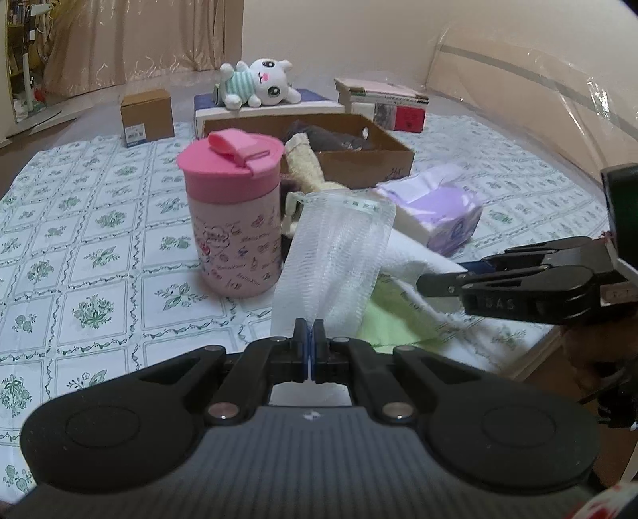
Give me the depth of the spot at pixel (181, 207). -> 38.7 centimeters
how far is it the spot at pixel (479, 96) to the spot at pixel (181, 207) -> 171.1 centimeters
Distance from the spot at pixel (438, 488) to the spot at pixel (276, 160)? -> 21.9 centimeters
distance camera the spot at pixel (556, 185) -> 65.2 centimeters
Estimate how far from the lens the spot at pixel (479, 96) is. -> 133.8 centimeters
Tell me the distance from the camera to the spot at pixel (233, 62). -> 141.5 centimeters
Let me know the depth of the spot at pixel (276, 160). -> 21.8 centimeters
